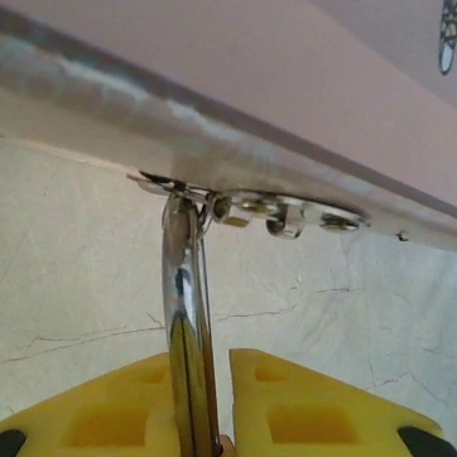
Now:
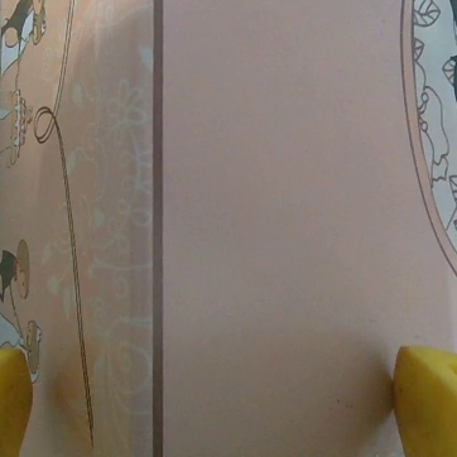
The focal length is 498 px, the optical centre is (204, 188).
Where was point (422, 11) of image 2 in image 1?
out of view
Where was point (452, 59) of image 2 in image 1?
out of view
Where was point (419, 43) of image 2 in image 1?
out of view
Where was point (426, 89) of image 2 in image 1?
out of view
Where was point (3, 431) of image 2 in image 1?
on the gripper
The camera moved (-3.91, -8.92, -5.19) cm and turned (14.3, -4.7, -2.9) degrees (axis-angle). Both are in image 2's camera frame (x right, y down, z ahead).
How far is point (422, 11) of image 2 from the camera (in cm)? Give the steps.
In image 1: out of view, so can't triangulate
Estimated depth ≈ 10.8 cm
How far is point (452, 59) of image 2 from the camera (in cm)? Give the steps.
In image 1: out of view, so can't triangulate
Estimated depth ≈ 11.3 cm
